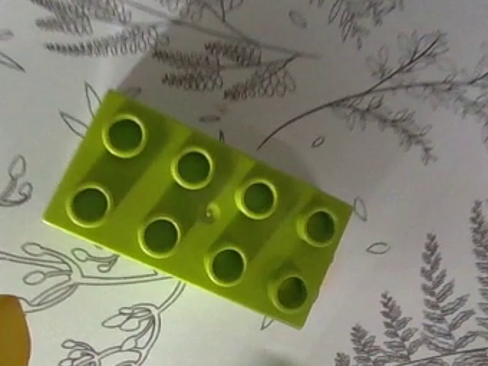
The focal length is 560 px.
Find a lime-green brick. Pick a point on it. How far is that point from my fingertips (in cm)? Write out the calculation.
Where the fingertips would meet: pixel (285, 318), depth ≈ 9.4 cm
Lime-green brick: pixel (198, 207), depth ≈ 12.3 cm
Forward = object depth - fingertip depth = 12.3 - 9.4 = 2.9 cm
Right of the fingertips ≈ -1.9 cm
Down from the fingertips ≈ -1.4 cm
Distance = sqrt(forward^2 + right^2 + down^2) = sqrt(2.9^2 + (-1.9)^2 + (-1.4)^2) = 3.7 cm
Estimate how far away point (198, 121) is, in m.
0.14
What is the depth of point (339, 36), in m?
0.16
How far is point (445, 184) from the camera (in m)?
0.16
